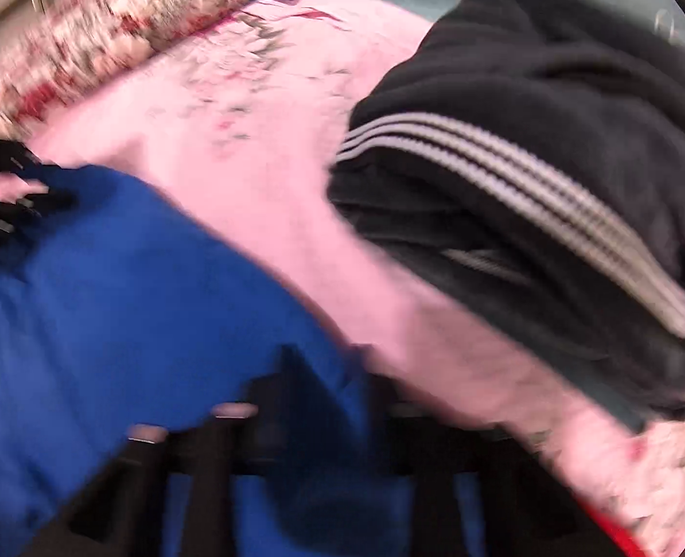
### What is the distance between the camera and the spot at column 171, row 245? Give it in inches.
Approximately 5.4 inches

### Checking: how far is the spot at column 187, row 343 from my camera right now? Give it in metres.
Approximately 0.117 metres

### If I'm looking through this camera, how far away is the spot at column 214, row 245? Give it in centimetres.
Approximately 14.0 centimetres

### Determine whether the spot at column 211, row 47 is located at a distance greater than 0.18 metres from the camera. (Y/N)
Y

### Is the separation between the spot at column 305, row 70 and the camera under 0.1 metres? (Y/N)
N

